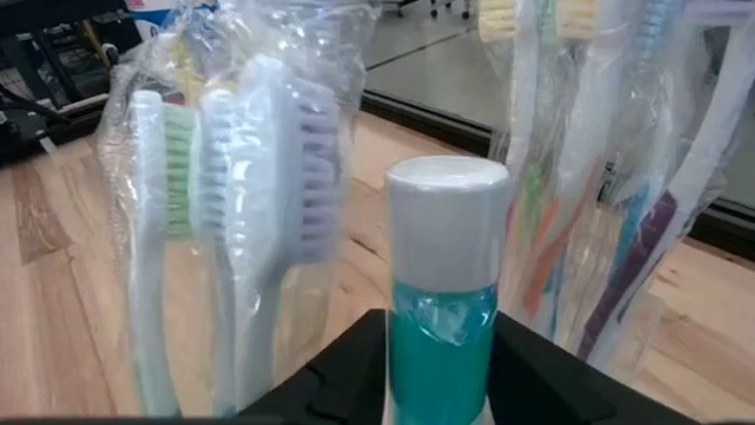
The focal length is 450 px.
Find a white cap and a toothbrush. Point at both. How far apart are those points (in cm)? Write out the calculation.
White cap: pixel (448, 188), depth ≈ 7.4 cm
Toothbrush: pixel (665, 220), depth ≈ 10.8 cm
Gap across the image ≈ 5.7 cm
Depth gap = 10.8 − 7.4 = 3.4 cm
Straight-line distance = √(gap across the image² + depth gap²) = √(5.7² + 3.4²) = 6.6 cm
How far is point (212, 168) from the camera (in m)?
0.082
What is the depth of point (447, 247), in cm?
7.8
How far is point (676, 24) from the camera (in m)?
0.091
